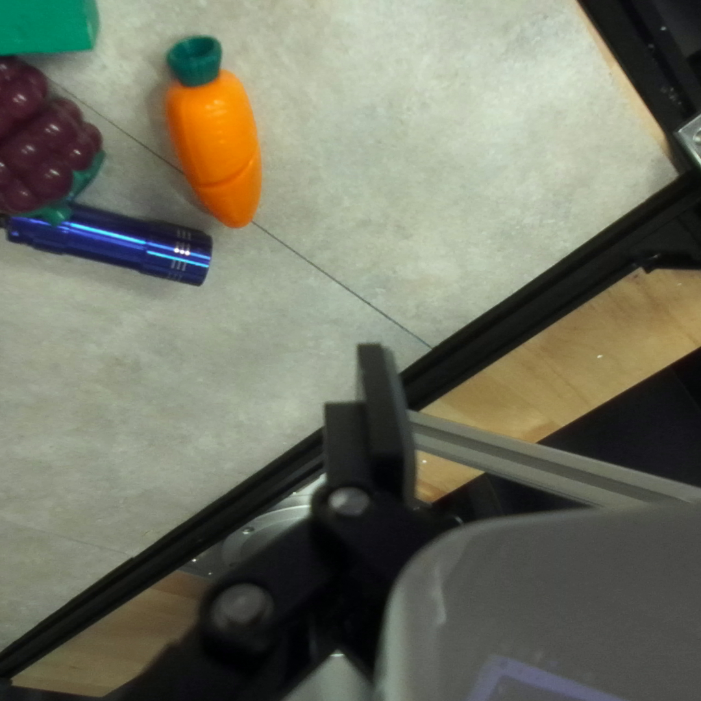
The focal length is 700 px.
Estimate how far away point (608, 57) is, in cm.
30.4
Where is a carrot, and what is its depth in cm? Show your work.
Location: (211, 120)
Endpoints: (190, 38), (237, 227)
Apparent size = √((237 - 190)² + (227 - 38)²) = 195 px
Real size ≈ 7.9 cm
Distance = focal length · real size / apparent size = 700 · 7.9 / 195 = 28.4 cm
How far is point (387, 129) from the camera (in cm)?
31.2
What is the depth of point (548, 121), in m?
0.321
